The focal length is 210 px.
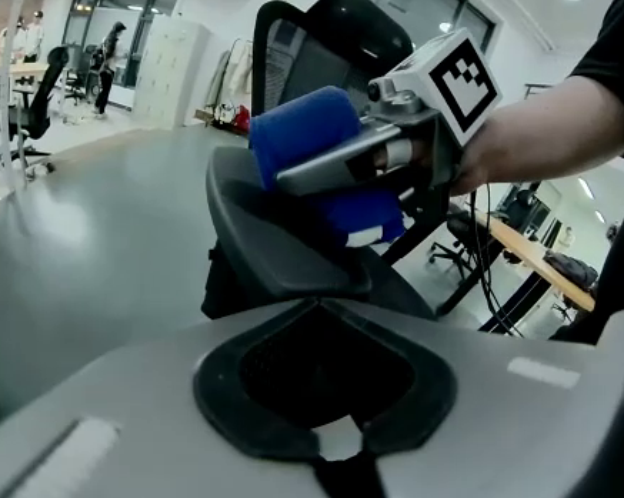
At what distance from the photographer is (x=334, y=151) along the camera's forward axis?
14.6 cm

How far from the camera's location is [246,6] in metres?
2.02

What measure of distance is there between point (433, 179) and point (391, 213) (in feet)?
0.15

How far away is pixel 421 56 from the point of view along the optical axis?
0.374 ft

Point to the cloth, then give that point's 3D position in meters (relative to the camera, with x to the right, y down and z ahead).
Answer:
[306, 136], at (-0.005, -0.087, 0.151)

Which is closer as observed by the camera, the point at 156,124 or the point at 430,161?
the point at 430,161

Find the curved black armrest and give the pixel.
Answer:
[270, 246]

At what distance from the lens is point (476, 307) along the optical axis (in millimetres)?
1777

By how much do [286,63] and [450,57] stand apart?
0.38 metres

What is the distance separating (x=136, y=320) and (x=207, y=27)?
14.045 ft

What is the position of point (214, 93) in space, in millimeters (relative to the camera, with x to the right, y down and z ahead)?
(-1634, -2450, 2735)

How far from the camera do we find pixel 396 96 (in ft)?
0.47

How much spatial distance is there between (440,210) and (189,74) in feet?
13.59

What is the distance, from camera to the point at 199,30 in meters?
1.97

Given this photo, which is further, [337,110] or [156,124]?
[156,124]

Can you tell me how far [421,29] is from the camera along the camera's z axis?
97.91 inches

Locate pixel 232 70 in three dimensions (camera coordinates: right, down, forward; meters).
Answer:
(-1.316, -2.739, 2.533)

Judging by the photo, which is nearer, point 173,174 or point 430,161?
point 430,161

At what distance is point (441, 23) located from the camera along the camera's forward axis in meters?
2.36
